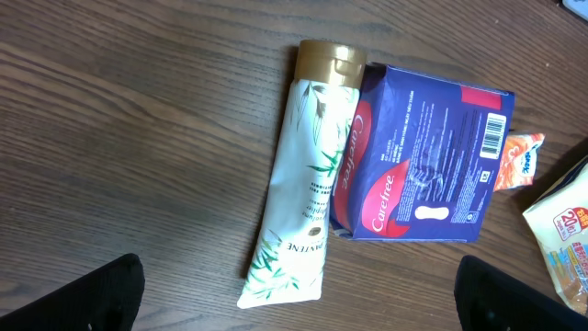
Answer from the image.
What's the additional depth of point (x=554, y=243) compared with point (x=88, y=206)?
Answer:
That's about 8.3 centimeters.
What's the additional depth of point (x=469, y=228) compared with point (x=70, y=14)?
Answer:
That's about 4.6 centimeters.
What's the additional depth of point (x=194, y=242) compared with point (x=378, y=127)?
Answer:
That's about 4.5 centimeters.
